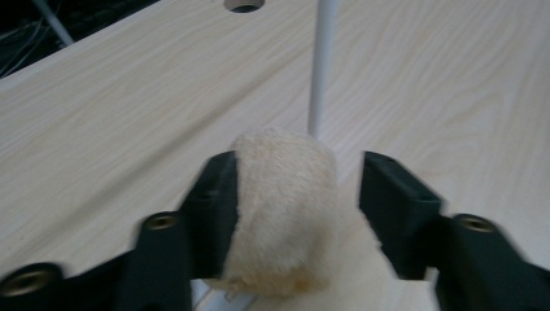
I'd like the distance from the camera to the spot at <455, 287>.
roughly 6.3 centimeters
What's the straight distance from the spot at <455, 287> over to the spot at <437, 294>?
roughly 1.0 centimeters
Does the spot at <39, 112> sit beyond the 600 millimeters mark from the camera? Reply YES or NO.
NO
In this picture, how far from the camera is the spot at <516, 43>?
roughly 27.7 centimeters
